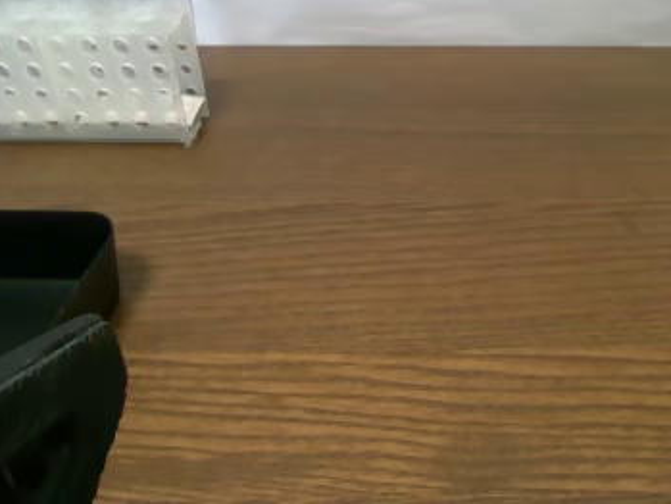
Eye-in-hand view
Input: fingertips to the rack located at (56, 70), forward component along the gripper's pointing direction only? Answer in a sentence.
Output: That'd be 33 cm.
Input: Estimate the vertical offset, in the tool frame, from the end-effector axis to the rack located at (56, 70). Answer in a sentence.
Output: Shift 7 cm down.
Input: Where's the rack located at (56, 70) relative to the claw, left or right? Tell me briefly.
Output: Looks like left.
